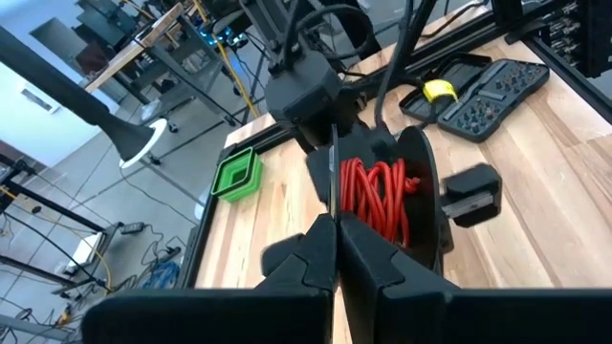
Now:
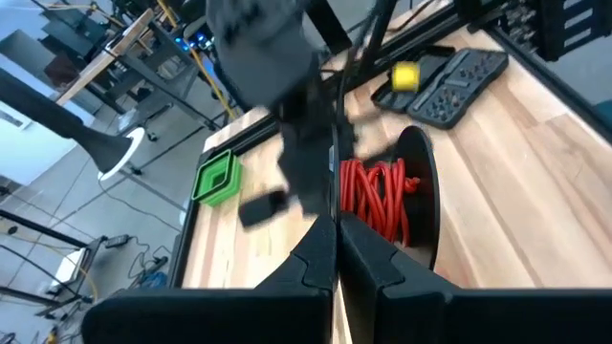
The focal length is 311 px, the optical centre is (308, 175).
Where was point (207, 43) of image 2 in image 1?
[235, 39]
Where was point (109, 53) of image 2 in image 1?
[139, 44]
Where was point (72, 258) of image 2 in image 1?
[89, 241]
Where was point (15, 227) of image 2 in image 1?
[39, 207]
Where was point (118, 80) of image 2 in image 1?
[143, 71]
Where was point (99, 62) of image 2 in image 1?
[128, 52]
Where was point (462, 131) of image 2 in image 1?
[495, 145]
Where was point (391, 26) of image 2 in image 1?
[424, 32]
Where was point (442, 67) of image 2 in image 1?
[476, 77]
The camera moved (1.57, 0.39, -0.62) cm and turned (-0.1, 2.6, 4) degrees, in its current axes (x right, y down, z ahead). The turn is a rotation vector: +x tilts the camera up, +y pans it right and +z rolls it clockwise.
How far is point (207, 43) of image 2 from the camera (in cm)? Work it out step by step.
Same point in image 1: (235, 39)
Lens distortion: small
Corrected for the turn = (235, 39) rotated by (0.1, -2.6, -4) degrees = (210, 43)
Shift in x = 210 - 207 = 3 px, too small to triangulate
Depth by eye ~ 106.5 cm
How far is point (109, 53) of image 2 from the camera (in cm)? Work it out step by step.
Same point in image 1: (139, 44)
Lens distortion: small
Corrected for the turn = (139, 44) rotated by (0.1, -2.6, -4) degrees = (111, 53)
Shift in x = 111 - 109 = 2 px, too small to triangulate
Depth by eye ~ 263.0 cm
